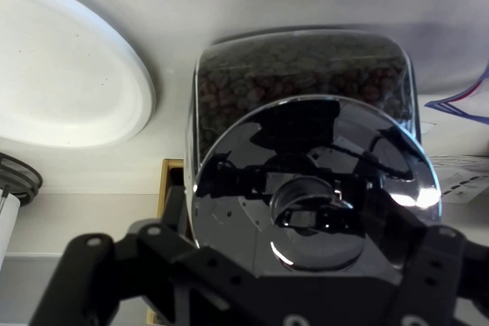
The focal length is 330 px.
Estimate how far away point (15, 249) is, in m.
0.548
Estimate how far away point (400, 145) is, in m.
0.165
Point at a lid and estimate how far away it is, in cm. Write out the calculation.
Position in the image: (316, 148)
Endpoints: (194, 189), (434, 176)
Apparent size = √((434 - 194)² + (189 - 176)²) = 240 px
True size ≈ 12.0 cm
Depth = focal length · true size / apparent size = 330 · 12.0 / 240 = 16.5 cm
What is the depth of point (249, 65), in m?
0.197
